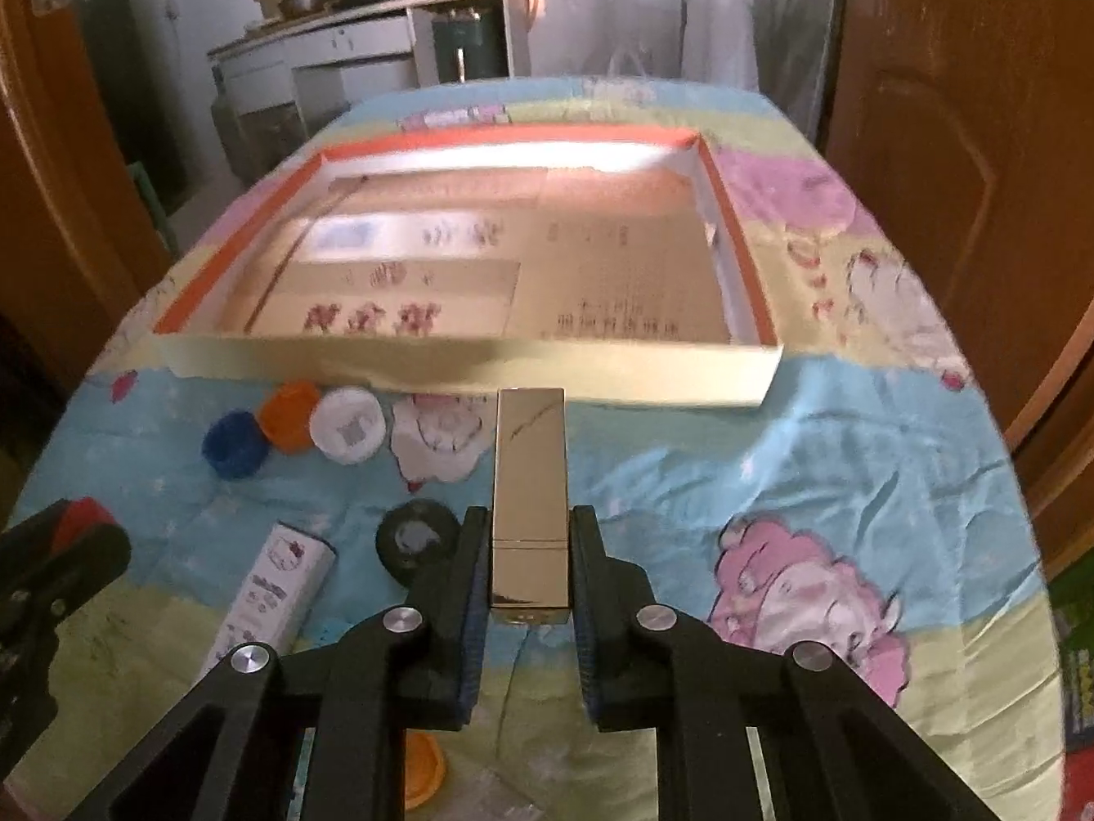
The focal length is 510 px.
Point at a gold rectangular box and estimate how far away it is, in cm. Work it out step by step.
Position in the image: (529, 477)
Edge pixels: (492, 504), (569, 504)
Apparent size = 569 - 492 = 77 px
Real size ≈ 1.8 cm
Distance from the camera = focal length * real size / apparent size = 510 * 1.8 / 77 = 11.9 cm
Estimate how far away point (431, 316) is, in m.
0.240
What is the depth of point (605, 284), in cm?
24.6
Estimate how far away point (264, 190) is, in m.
0.389
